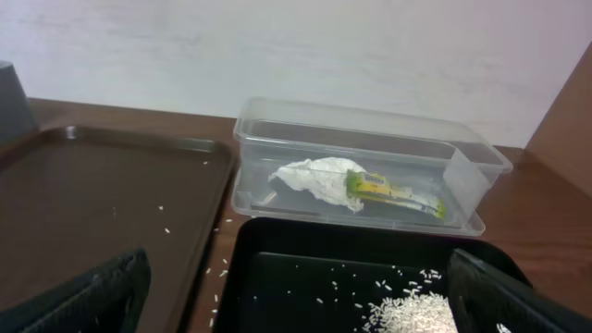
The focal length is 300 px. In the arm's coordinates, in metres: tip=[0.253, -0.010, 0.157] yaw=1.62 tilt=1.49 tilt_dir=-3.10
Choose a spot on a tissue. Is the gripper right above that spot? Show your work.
Tissue: at (314, 174)
Spot straight below the gripper: below the image
Offset right in the image: about 0.034 m
Offset up in the image: about 0.270 m
Image right, in the arm's axes = (cos(yaw), sin(yaw)) = (cos(1.62), sin(1.62)) = (-0.049, 0.999)
Image up, in the arm's axes = (-sin(yaw), cos(yaw)) = (-0.999, -0.049)
Move = offset right * image right + offset up * image up = 0.034 * (-0.049, 0.999) + 0.270 * (-0.999, -0.049) = (-0.271, 0.021) m
Goal = tip + move = (0.253, -0.010) + (-0.271, 0.021) = (-0.018, 0.011) m
Length of the move = sqrt((-0.271)^2 + 0.021^2) = 0.272 m
Lined up (within 0.02 m)? 0.272 >= 0.02, so no
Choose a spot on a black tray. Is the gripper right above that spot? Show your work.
Black tray: at (305, 268)
Spot straight below the gripper: below the image
Offset right in the image: about 0.023 m
Offset up in the image: about 0.147 m
Image right, in the arm's axes = (cos(yaw), sin(yaw)) = (cos(1.62), sin(1.62)) = (-0.049, 0.999)
Image up, in the arm's axes = (-sin(yaw), cos(yaw)) = (-0.999, -0.049)
Move = offset right * image right + offset up * image up = 0.023 * (-0.049, 0.999) + 0.147 * (-0.999, -0.049) = (-0.148, 0.016) m
Goal = tip + move = (0.253, -0.010) + (-0.148, 0.016) = (0.105, 0.006) m
Length of the move = sqrt((-0.148)^2 + 0.016^2) = 0.149 m
Lined up (within 0.02 m)? 0.149 >= 0.02, so no
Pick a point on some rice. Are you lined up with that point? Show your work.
Rice: at (413, 314)
Spot straight below the gripper: below the image
Offset right in the image: about 0.119 m
Offset up in the image: about 0.105 m
Image right, in the arm's axes = (cos(yaw), sin(yaw)) = (cos(1.62), sin(1.62)) = (-0.049, 0.999)
Image up, in the arm's axes = (-sin(yaw), cos(yaw)) = (-0.999, -0.049)
Move = offset right * image right + offset up * image up = 0.119 * (-0.049, 0.999) + 0.105 * (-0.999, -0.049) = (-0.111, 0.114) m
Goal = tip + move = (0.253, -0.010) + (-0.111, 0.114) = (0.142, 0.104) m
Length of the move = sqrt((-0.111)^2 + 0.114^2) = 0.159 m
Lined up (within 0.02 m)? 0.159 >= 0.02, so no
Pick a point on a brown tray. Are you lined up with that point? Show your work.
Brown tray: at (102, 193)
Spot straight below the gripper: below the image
Offset right in the image: about -0.224 m
Offset up in the image: about 0.231 m
Image right, in the arm's axes = (cos(yaw), sin(yaw)) = (cos(1.62), sin(1.62)) = (-0.049, 0.999)
Image up, in the arm's axes = (-sin(yaw), cos(yaw)) = (-0.999, -0.049)
Move = offset right * image right + offset up * image up = -0.224 * (-0.049, 0.999) + 0.231 * (-0.999, -0.049) = (-0.220, -0.235) m
Goal = tip + move = (0.253, -0.010) + (-0.220, -0.235) = (0.033, -0.245) m
Length of the move = sqrt((-0.220)^2 + (-0.235)^2) = 0.322 m
Lined up (within 0.02 m)? 0.322 >= 0.02, so no
